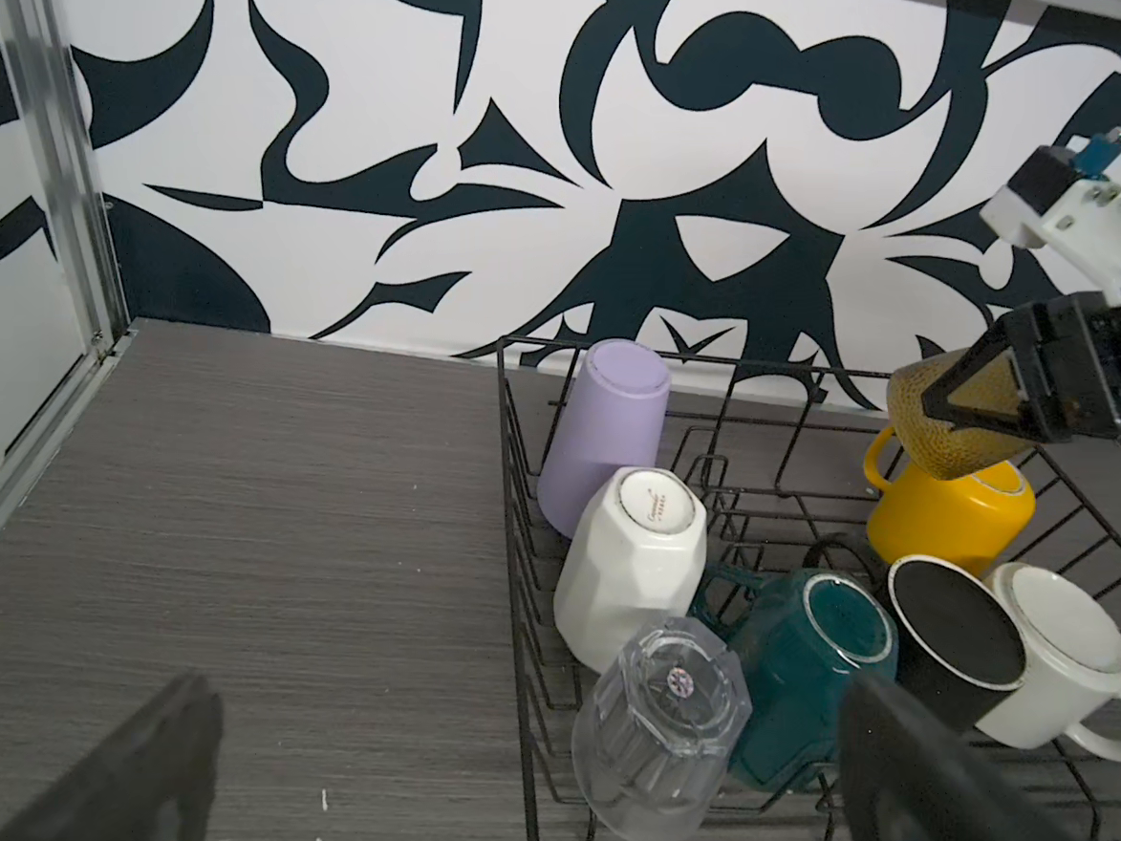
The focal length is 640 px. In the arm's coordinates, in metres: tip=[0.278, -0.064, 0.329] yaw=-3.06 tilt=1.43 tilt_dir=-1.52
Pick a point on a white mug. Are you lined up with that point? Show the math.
White mug: at (628, 582)
Where the gripper would land if it went straight down: below the picture
Offset right in the picture ≈ 0.099 m
Offset up in the picture ≈ 0.173 m
Picture right, in the arm's axes = (cos(yaw), sin(yaw)) = (cos(-3.06), sin(-3.06)) = (-0.997, -0.082)
Picture up, in the arm's axes = (-sin(yaw), cos(yaw)) = (0.082, -0.997)
Move = offset right * picture right + offset up * picture up = 0.099 * (-0.997, -0.082) + 0.173 * (0.082, -0.997) = (-0.085, -0.181) m
Target = tip + move = (0.278, -0.064) + (-0.085, -0.181) = (0.193, -0.245) m
Length of the move = sqrt((-0.085)^2 + (-0.181)^2) = 0.200 m
Lined up (within 0.02 m)? 0.200 >= 0.02, so no
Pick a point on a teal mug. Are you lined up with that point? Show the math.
Teal mug: at (813, 634)
Where the gripper would land if it went straight down: below the picture
Offset right in the picture ≈ 0.183 m
Offset up in the picture ≈ 0.139 m
Picture right, in the arm's axes = (cos(yaw), sin(yaw)) = (cos(-3.06), sin(-3.06)) = (-0.997, -0.082)
Picture up, in the arm's axes = (-sin(yaw), cos(yaw)) = (0.082, -0.997)
Move = offset right * picture right + offset up * picture up = 0.183 * (-0.997, -0.082) + 0.139 * (0.082, -0.997) = (-0.171, -0.154) m
Target = tip + move = (0.278, -0.064) + (-0.171, -0.154) = (0.107, -0.218) m
Length of the move = sqrt((-0.171)^2 + (-0.154)^2) = 0.230 m
Lined up (within 0.02 m)? 0.230 >= 0.02, so no
